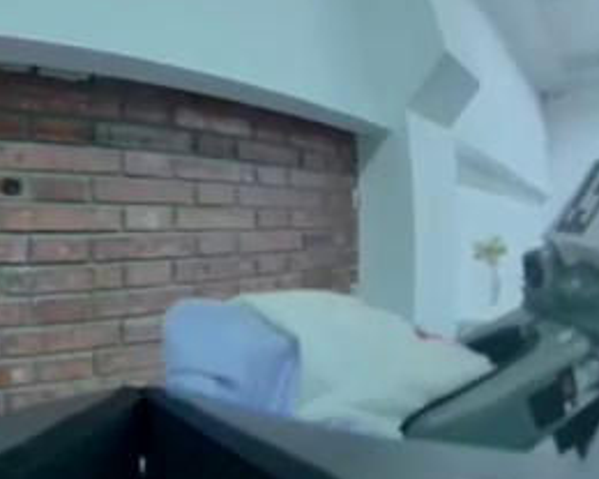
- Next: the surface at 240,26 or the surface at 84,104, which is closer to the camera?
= surface at 84,104
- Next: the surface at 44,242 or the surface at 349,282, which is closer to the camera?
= surface at 44,242
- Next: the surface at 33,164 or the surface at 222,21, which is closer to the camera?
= surface at 33,164
